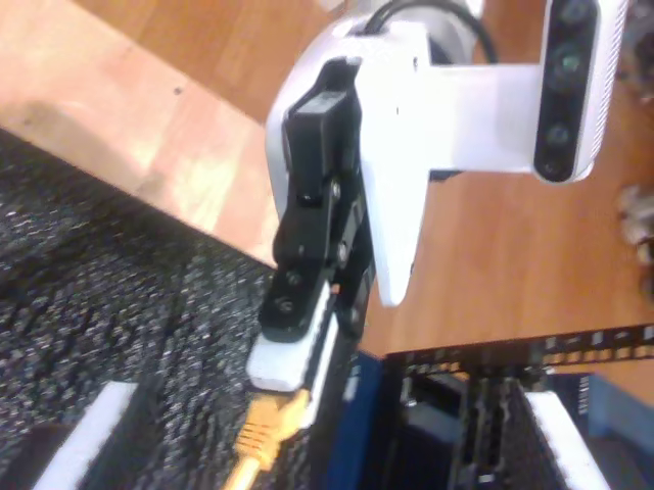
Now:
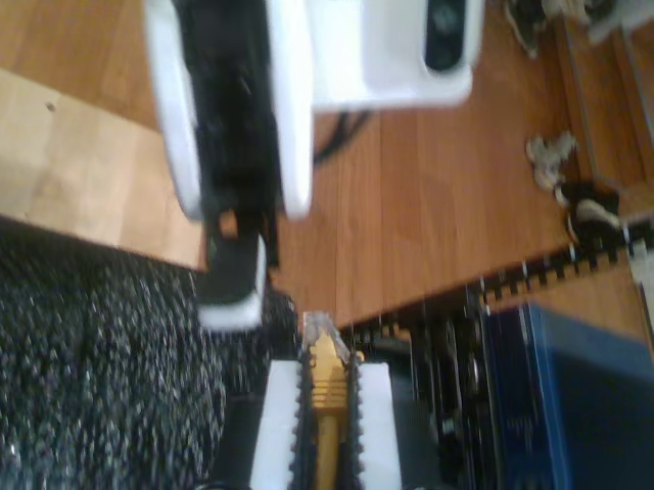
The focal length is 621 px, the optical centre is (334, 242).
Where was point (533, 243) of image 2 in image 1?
[604, 297]
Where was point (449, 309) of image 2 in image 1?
[512, 362]
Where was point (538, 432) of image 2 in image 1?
out of view
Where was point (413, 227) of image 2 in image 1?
[485, 256]
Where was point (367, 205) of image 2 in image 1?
[443, 226]
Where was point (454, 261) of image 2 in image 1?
[519, 299]
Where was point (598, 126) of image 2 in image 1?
out of view
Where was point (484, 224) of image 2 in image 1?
[559, 267]
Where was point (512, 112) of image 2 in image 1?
[611, 160]
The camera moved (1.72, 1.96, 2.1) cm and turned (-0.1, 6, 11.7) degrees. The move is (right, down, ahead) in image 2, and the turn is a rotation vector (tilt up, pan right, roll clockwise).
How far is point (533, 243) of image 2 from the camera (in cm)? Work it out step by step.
In image 1: (604, 297)
Lens distortion: small
Without the rotation = (604, 297) rotated by (0.1, -6, -11.7) degrees = (535, 247)
Parallax in y = 247 - 243 = 4 px, too small to triangulate
Depth: about 311.2 cm
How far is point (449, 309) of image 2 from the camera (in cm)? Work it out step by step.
In image 1: (512, 362)
Lens distortion: small
Without the rotation = (512, 362) rotated by (0.1, -6, -11.7) degrees = (464, 327)
Parallax in y = 327 - 309 = 18 px
Pixels from centre = 327 - 242 = 85 px
Depth = (focal length * move down - pixels from centre * move ahead) / parallax = (621 * 1.96 - 85 * 2.1) / 18 = (1217.16 - 178.5) / 18 = 1038.66 / 18 = 57.7 cm
